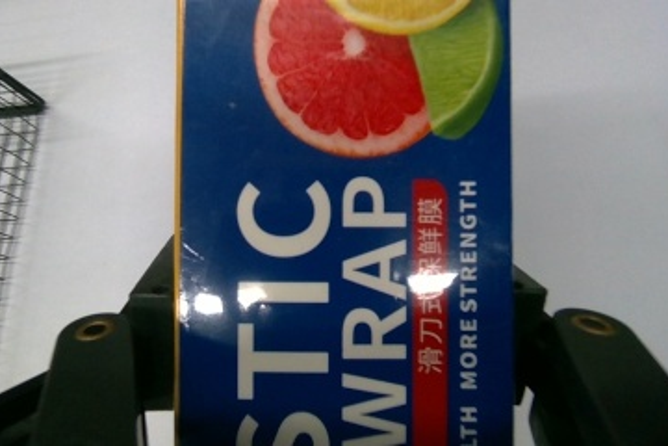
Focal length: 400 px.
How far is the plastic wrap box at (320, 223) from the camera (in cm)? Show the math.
Actual size ≈ 4.7 cm
Edges: (177, 223), (511, 223)
Size in pixels = 511 - 177 = 334 px
Distance = focal length * actual size / size in pixels = 400 * 4.7 / 334 = 5.6 cm
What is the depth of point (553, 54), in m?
0.23
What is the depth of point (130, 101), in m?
0.27
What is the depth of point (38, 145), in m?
0.28
